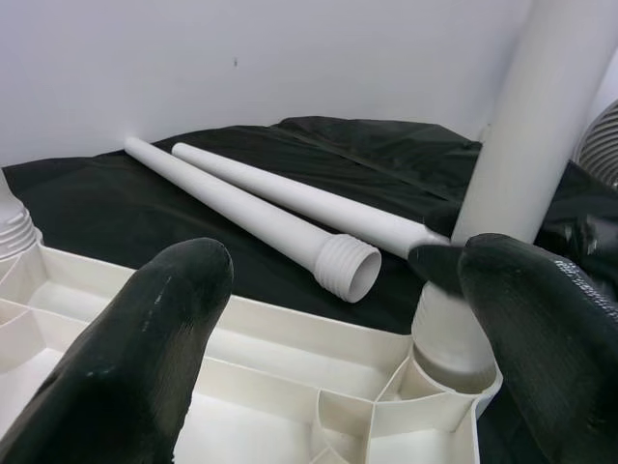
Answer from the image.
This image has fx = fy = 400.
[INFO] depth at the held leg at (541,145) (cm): 18.0
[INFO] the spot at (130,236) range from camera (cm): 42.7
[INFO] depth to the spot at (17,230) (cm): 28.8
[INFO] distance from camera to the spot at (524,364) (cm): 7.6
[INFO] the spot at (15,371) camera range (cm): 27.1
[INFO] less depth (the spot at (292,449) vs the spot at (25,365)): spot at (292,449)
